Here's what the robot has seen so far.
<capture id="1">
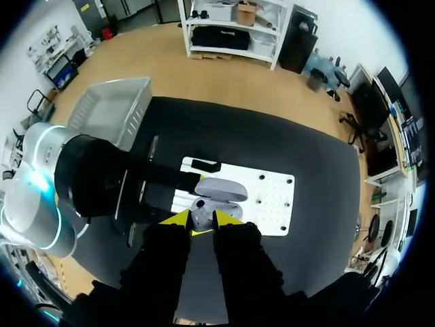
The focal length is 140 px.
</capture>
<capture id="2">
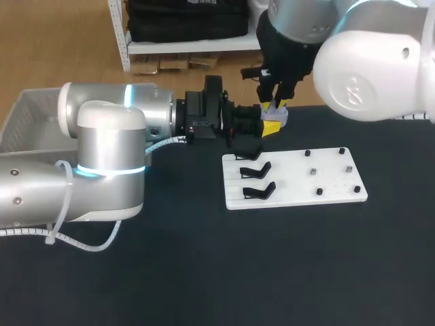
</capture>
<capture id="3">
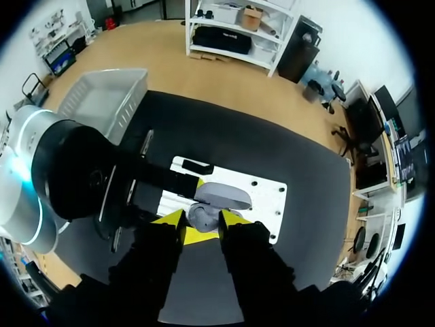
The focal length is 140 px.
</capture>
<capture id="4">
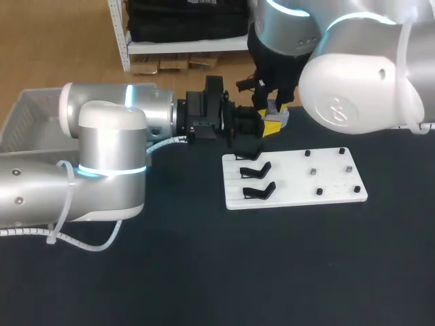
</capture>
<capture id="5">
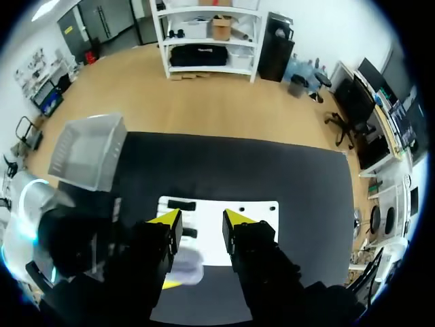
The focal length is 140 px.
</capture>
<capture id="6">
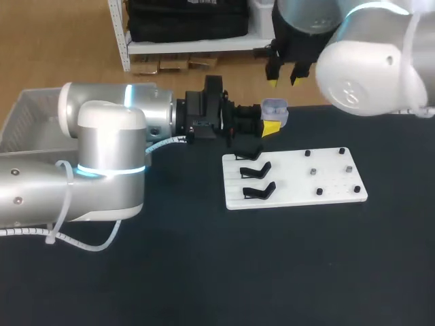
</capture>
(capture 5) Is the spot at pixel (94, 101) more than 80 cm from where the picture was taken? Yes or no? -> yes
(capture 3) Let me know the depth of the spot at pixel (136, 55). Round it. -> 154 cm
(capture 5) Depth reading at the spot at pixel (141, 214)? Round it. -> 32 cm
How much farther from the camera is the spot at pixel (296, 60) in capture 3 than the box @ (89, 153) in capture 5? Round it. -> 88 cm
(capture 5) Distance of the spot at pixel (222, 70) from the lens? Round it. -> 159 cm
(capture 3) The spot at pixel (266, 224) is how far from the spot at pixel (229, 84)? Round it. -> 151 cm
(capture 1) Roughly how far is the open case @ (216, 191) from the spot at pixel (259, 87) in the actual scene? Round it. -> 162 cm
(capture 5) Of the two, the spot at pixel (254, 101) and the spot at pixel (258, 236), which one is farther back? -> the spot at pixel (254, 101)
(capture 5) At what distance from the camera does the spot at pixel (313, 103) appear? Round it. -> 156 cm
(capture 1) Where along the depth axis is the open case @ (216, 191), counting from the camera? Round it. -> 12 cm
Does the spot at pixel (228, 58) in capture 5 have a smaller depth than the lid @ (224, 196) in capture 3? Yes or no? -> no
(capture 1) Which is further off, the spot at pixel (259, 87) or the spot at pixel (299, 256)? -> the spot at pixel (259, 87)
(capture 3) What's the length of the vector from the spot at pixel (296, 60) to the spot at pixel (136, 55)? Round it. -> 224 cm
